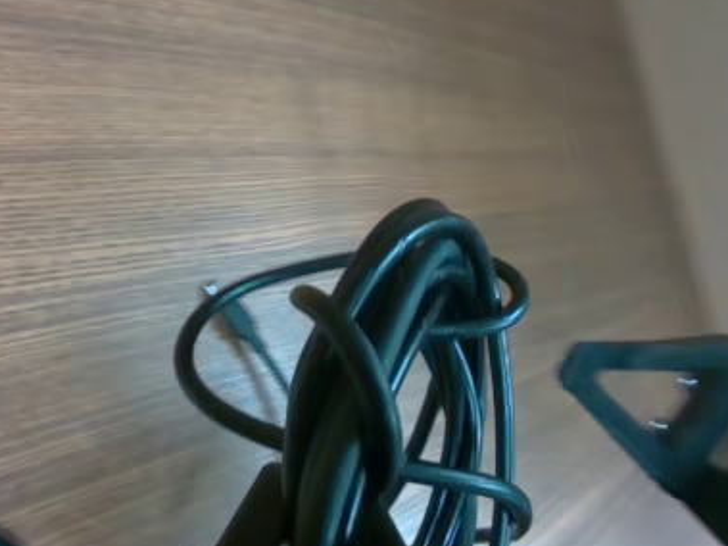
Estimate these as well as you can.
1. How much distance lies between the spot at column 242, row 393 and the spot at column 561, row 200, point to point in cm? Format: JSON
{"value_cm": 36.8}
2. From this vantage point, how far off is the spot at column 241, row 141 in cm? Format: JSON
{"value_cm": 32.5}
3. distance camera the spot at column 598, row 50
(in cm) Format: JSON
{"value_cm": 68.5}
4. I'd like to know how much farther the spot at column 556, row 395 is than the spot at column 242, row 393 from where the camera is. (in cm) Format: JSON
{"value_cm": 19.2}
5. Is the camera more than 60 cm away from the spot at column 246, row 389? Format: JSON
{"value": false}
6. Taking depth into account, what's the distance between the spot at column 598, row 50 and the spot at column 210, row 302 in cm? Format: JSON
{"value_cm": 56.9}
